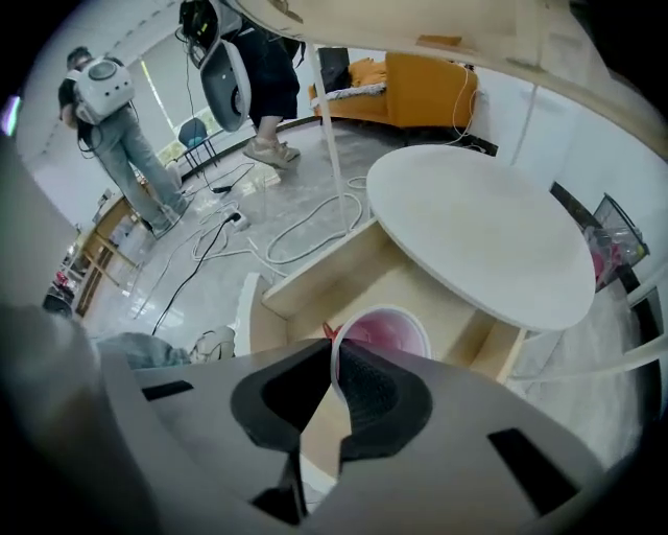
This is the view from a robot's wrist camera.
depth of the open pale plywood drawer at <312, 279>:
21.2 cm
straight-line distance the spot at <294, 176> to the open pale plywood drawer at <312, 279>:
75.7 cm
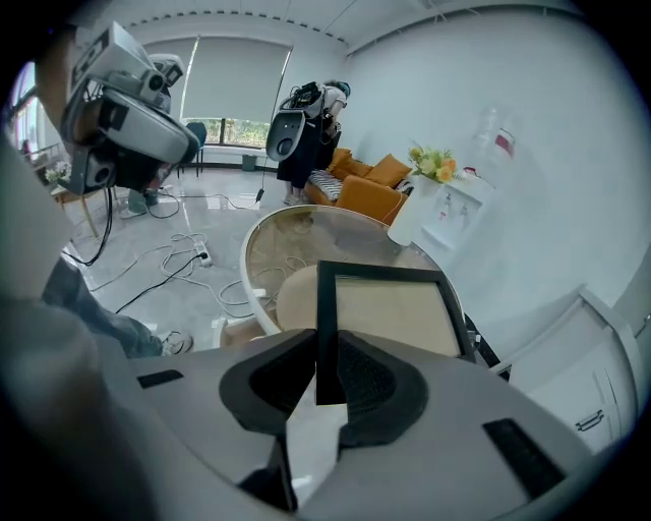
depth of the spot at <199, 169>:
204.7 cm
straight-line distance the spot at <270, 363> to the spot at <327, 301>:
6.9 cm
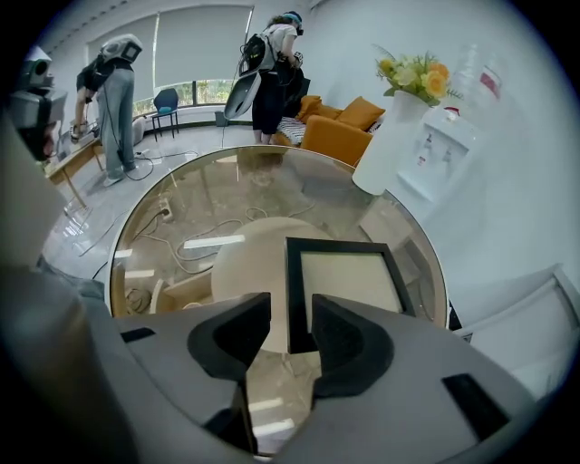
depth of the orange sofa at <344, 132>:
74.9 cm
straight-line distance the orange sofa at <344, 132> to the spot at <220, 168>:
81.4 cm
